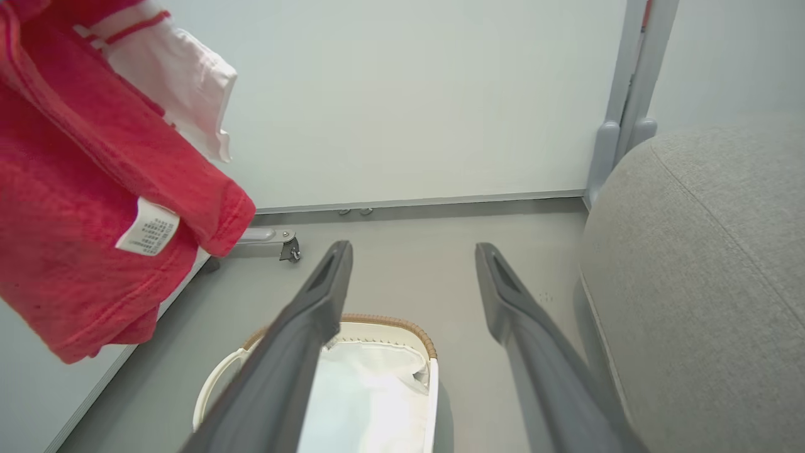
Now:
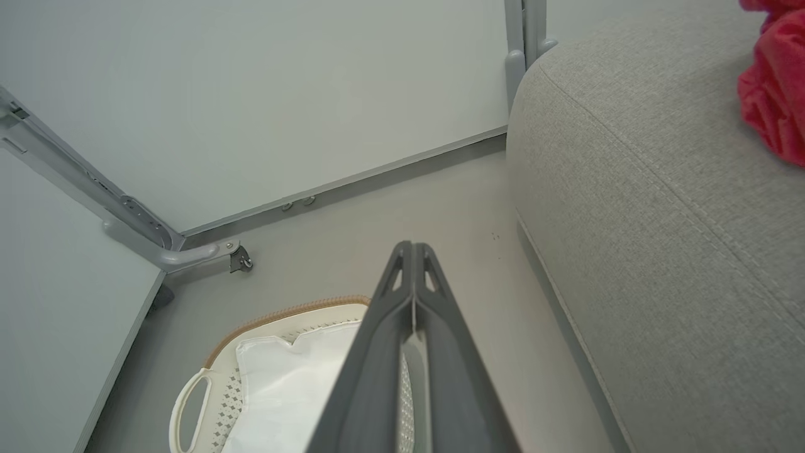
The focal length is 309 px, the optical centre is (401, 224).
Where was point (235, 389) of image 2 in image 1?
hidden
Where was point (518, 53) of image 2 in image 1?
[614, 125]
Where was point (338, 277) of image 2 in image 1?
[380, 294]
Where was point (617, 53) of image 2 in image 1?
[745, 159]
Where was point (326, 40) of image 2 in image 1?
[433, 72]
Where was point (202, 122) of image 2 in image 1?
[297, 117]
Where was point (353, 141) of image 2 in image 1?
[427, 168]
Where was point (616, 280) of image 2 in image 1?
[708, 389]
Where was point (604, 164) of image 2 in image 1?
[718, 267]
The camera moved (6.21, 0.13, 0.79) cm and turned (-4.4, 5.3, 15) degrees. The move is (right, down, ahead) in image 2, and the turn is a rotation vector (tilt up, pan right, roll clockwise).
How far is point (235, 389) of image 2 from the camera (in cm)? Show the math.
In image 1: hidden, so can't triangulate
Depth ≈ 46.9 cm
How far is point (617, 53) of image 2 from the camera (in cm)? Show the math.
In image 1: (745, 159)
Lens distortion: too large to triangulate
Depth ≈ 28.7 cm
